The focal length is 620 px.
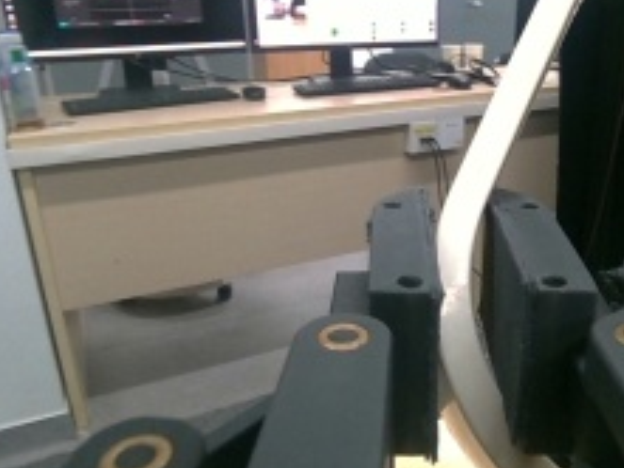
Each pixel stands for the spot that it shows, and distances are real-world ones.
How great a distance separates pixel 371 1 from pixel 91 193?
0.97 metres

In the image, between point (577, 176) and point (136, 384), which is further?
point (136, 384)

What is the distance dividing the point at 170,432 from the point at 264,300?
205.7cm

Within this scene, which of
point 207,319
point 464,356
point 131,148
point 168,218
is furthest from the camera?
point 207,319

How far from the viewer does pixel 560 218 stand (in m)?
1.58

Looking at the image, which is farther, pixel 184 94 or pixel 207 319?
pixel 207 319

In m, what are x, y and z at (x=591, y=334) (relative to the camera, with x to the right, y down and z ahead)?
(0.034, 0.012, 0.071)

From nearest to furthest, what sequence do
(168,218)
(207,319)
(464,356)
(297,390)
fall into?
(297,390), (464,356), (168,218), (207,319)

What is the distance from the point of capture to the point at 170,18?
66.79 inches

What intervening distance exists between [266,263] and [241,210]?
0.528 ft

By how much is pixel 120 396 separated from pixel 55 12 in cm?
99.5

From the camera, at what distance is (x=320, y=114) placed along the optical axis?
150.7 centimetres

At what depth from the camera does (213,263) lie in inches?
61.15

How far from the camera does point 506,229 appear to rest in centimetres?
9.0

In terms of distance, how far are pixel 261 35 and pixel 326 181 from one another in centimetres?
51.8

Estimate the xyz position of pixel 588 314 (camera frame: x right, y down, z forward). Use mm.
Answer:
(35, 10, 74)

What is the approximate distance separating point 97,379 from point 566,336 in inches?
72.22

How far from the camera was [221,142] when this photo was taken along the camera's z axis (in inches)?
56.55

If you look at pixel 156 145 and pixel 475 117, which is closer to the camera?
pixel 156 145

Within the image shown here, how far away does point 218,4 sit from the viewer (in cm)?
171.7

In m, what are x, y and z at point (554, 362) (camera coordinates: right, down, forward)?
(0.031, 0.017, 0.077)

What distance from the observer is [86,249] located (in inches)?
57.07

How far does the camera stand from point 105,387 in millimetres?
1726
